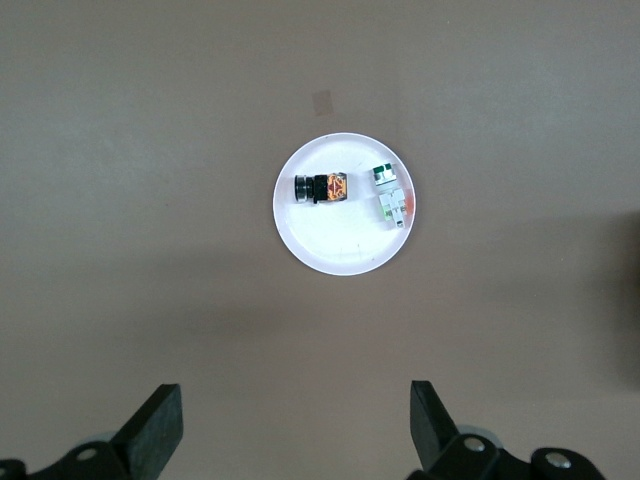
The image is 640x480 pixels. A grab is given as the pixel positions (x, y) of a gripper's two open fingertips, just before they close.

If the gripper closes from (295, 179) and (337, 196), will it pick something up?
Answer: No

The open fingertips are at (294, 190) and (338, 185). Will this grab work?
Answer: No

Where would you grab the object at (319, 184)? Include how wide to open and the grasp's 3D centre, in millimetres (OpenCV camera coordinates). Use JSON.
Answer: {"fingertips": [[320, 167], [322, 209]], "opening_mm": 55, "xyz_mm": [-2, -72, 507]}

